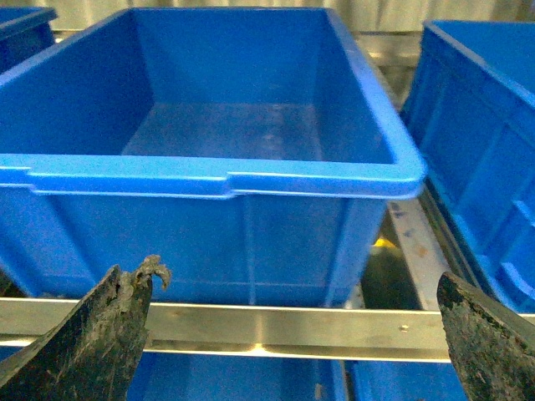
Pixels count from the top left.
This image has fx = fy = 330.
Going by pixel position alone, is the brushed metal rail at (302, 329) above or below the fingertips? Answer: below
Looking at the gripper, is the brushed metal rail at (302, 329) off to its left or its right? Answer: right
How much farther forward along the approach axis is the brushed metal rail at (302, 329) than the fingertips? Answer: 118 mm
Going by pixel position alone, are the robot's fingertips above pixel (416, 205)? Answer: no
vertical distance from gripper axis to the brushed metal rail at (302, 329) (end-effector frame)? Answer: down: 168 mm
